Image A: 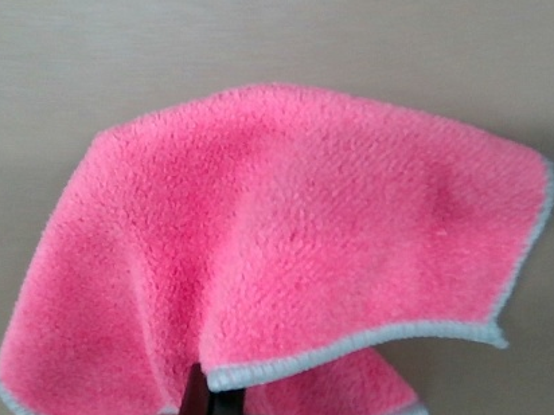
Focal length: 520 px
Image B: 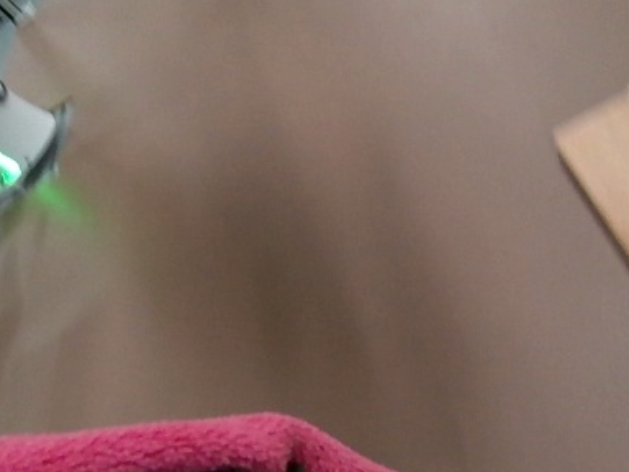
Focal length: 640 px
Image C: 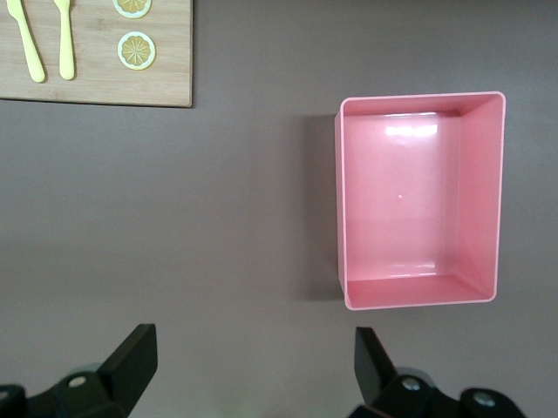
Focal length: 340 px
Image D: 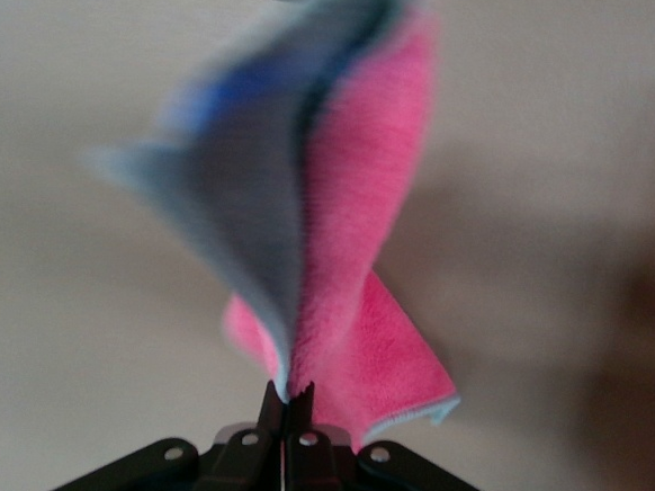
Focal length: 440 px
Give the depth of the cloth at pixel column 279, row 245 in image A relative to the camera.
Depth: 14.6 cm.

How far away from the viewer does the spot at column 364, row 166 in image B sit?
Roughly 59.5 cm from the viewpoint.

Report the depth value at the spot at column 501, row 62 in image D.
It's 21.4 cm away.

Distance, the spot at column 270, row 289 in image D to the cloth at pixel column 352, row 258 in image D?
Around 3.4 cm, point to point.

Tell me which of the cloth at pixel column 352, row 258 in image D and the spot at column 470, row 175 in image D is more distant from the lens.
I think the spot at column 470, row 175 in image D.

